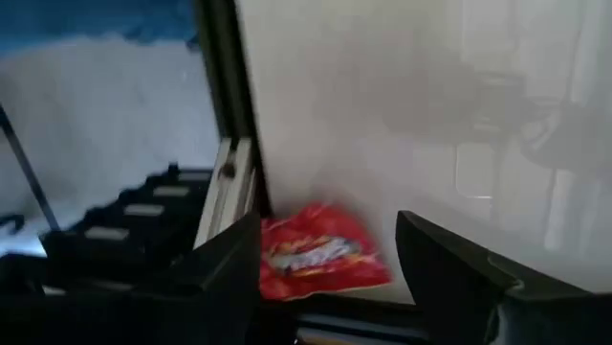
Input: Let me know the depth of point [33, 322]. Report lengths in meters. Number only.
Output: 0.034
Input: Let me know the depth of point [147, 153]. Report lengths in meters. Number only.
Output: 0.885
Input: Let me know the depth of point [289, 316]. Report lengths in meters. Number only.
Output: 0.208
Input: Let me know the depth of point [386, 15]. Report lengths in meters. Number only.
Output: 0.138
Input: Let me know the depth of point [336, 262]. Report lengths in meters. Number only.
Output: 0.190
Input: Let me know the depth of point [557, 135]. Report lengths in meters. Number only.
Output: 0.137
